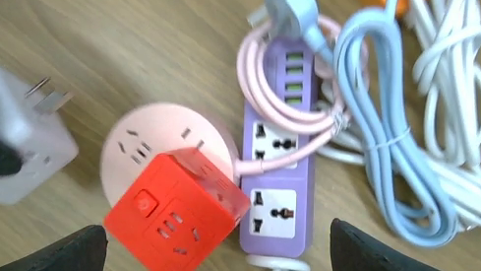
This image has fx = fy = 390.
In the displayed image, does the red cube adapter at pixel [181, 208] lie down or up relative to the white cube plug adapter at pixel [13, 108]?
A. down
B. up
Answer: A
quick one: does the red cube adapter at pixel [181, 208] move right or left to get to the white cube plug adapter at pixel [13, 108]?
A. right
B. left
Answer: B
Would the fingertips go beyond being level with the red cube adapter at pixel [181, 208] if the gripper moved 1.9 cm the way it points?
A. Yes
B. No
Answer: B
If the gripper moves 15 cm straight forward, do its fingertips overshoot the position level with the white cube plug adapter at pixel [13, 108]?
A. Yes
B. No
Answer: A
